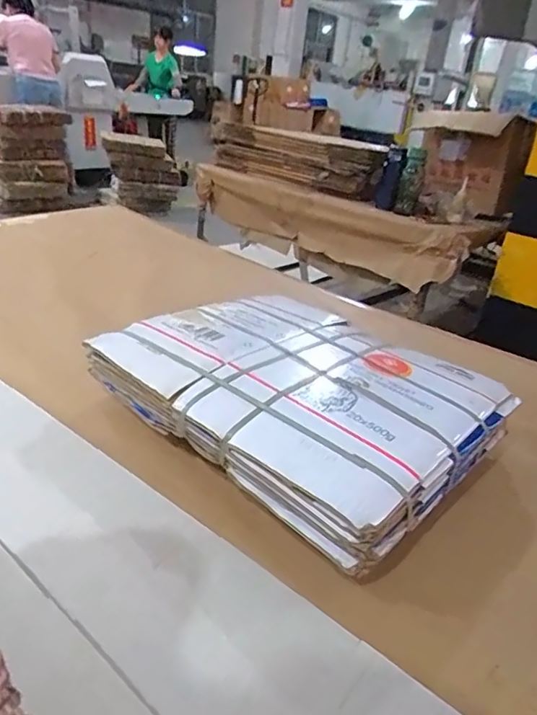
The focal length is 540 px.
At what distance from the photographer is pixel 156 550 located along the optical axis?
58.5 cm

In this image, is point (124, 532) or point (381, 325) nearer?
point (124, 532)

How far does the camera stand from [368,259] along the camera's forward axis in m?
1.89

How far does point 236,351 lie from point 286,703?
0.46m

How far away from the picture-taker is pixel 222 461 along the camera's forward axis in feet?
2.17

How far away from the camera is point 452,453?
2.164 feet

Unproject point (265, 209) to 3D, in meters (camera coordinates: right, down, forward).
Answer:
(-0.010, -0.578, 2.087)

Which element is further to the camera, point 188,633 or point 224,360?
point 224,360

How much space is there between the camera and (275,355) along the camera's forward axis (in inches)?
31.61

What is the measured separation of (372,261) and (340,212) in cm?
22.3

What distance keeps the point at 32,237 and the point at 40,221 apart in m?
0.06

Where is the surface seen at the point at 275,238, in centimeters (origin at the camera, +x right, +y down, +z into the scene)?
(2.7, -47.0, 211.8)

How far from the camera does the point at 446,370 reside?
2.746 ft

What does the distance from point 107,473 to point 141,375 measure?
0.444 feet

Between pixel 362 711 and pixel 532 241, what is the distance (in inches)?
59.76

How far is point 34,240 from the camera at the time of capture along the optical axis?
57.98 inches

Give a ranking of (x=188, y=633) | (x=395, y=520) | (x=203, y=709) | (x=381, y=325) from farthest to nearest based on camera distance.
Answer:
(x=381, y=325)
(x=395, y=520)
(x=188, y=633)
(x=203, y=709)

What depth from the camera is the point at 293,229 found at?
80.29 inches

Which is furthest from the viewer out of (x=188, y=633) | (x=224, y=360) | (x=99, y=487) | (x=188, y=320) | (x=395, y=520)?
(x=188, y=320)

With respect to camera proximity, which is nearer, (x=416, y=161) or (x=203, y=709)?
(x=203, y=709)

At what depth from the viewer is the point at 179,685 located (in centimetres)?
46.2

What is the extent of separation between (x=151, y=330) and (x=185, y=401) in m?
0.17

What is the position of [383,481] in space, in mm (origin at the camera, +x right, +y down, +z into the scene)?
(127, 137, 591)
